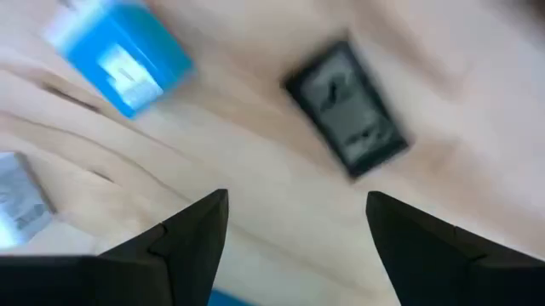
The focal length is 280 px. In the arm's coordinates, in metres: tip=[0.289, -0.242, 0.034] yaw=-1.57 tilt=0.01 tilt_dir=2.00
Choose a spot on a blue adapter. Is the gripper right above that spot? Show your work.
Blue adapter: pixel (119, 55)
Where the gripper would land: (293, 161)
Offset right in the picture ≈ -0.064 m
Offset up in the picture ≈ 0.055 m
Picture right, in the arm's axes = (cos(yaw), sin(yaw)) = (cos(-1.57), sin(-1.57)) = (0.001, -1.000)
Picture up, in the arm's axes = (-sin(yaw), cos(yaw)) = (1.000, 0.001)
Move = offset right × picture right + offset up × picture up = -0.064 × (0.001, -1.000) + 0.055 × (1.000, 0.001) = (0.055, 0.064) m
Goal = tip + move = (0.289, -0.242) + (0.055, 0.064) = (0.344, -0.178) m
Length of the move = √(0.055² + 0.064²) = 0.084 m
Lined up (within 0.02 m)? 0.084 ≥ 0.02, so no
